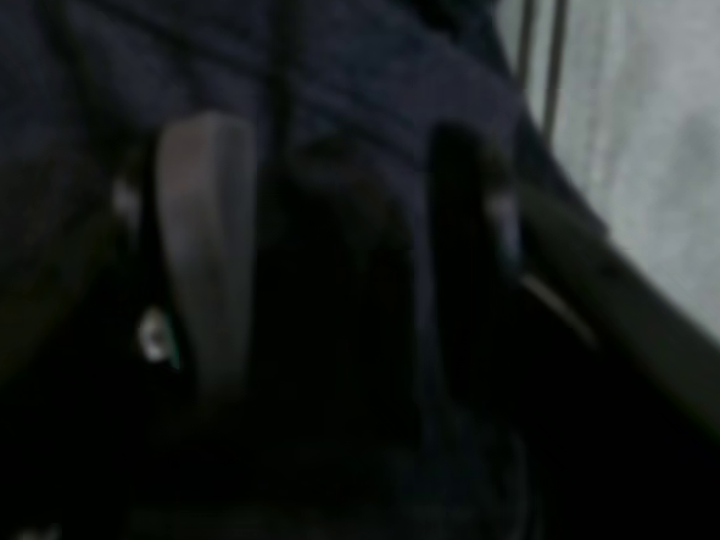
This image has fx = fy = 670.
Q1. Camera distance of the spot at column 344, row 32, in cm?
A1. Somewhere near 11.1 centimeters.

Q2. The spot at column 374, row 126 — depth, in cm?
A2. 11.4 centimeters from the camera.

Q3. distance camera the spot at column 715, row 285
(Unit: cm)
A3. Roughly 15.8 centimeters from the viewpoint.

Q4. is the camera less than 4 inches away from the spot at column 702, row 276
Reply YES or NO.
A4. NO

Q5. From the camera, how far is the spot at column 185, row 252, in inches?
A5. 3.6 inches.

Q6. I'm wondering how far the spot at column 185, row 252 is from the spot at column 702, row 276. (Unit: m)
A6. Around 0.123 meters, point to point.

